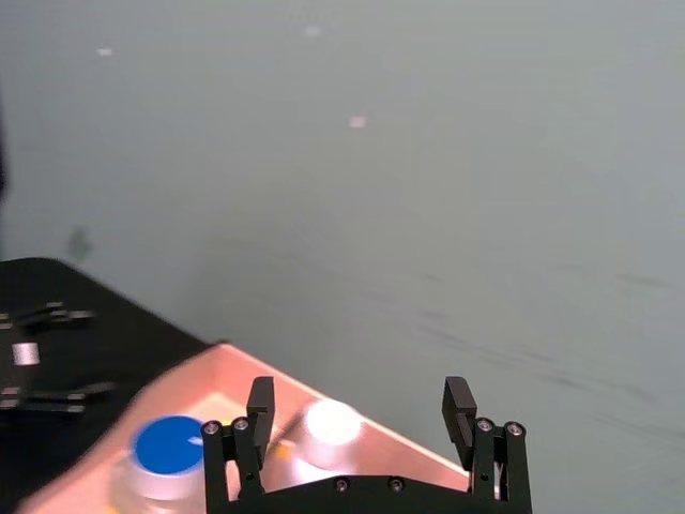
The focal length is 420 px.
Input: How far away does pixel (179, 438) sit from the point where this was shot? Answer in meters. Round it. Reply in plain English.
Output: Somewhere near 0.27 metres.
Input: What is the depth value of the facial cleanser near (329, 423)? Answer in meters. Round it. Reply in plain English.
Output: The facial cleanser near (329, 423) sits about 0.26 metres away.
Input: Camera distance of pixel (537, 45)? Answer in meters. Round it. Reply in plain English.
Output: About 0.38 metres.
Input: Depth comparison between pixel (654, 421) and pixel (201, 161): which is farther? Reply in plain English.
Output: Pixel (201, 161) is the more distant one.
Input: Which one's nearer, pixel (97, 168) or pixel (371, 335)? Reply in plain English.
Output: Pixel (371, 335) is in front.
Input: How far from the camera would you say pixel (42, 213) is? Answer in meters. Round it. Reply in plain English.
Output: I'd estimate 0.78 metres.
